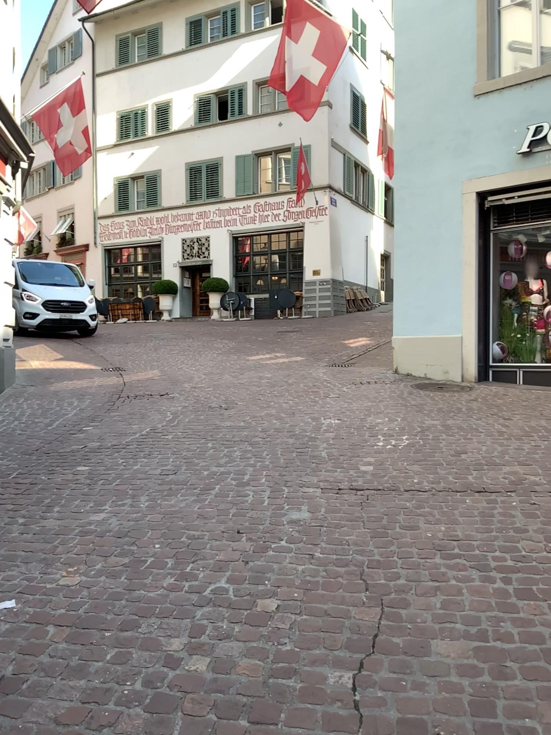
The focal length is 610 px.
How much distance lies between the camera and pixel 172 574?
2812 millimetres

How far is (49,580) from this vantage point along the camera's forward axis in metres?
2.81

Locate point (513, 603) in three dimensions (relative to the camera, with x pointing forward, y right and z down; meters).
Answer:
(2.44, 0.95, 0.95)

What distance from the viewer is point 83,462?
4.69m

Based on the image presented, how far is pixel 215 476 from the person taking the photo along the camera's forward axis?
422 cm

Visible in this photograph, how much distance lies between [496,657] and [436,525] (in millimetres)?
1089

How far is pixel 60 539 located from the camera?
10.7 ft

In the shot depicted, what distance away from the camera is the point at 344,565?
111 inches

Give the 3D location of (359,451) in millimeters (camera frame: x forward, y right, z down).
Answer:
(4648, 624, 649)

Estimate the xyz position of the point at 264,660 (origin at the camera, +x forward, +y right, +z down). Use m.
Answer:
(2.16, -0.04, 1.04)

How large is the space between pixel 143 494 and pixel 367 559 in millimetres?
1662

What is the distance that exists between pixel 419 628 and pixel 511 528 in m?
1.05

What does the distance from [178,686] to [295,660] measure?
412 mm

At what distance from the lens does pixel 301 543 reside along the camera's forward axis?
122 inches

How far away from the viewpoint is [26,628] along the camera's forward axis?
2436 millimetres

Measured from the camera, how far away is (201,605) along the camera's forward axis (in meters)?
2.53
